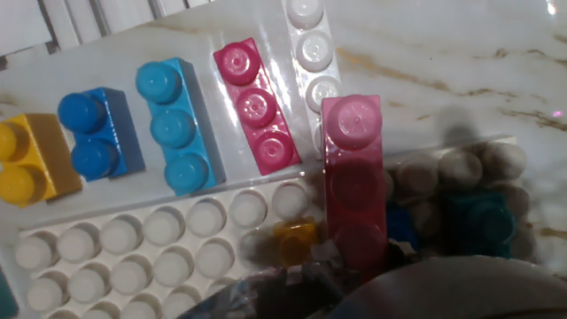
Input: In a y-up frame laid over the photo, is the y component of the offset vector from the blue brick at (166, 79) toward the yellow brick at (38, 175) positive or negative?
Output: Negative
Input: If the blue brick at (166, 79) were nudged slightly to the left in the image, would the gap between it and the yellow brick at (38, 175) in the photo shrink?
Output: Yes
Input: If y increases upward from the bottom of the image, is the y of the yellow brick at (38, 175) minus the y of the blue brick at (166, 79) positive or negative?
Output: Negative
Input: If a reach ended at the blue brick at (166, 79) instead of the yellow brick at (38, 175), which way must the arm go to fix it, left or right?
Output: Left
